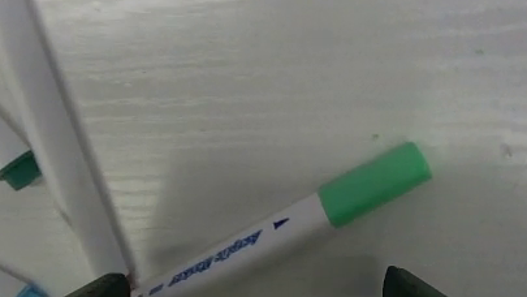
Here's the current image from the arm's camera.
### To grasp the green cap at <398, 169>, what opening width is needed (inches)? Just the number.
0.5

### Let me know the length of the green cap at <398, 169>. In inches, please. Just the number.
1.2

